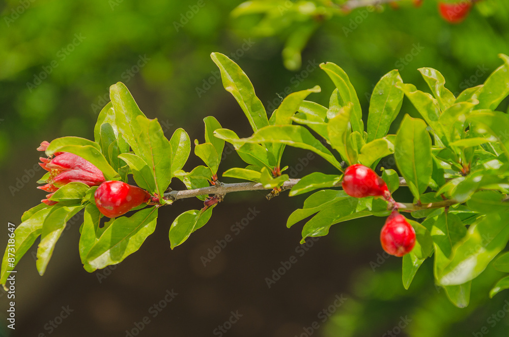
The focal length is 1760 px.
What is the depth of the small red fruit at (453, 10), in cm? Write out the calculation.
Endpoints: (438, 7), (472, 5)
Actual size ≈ 2.2 cm
Size in pixels = √((472 - 438)² + (7 - 5)²) = 34 px
Distance from the camera = focal length · actual size / size in pixels = 1760 · 2.2 / 34 = 113.9 cm
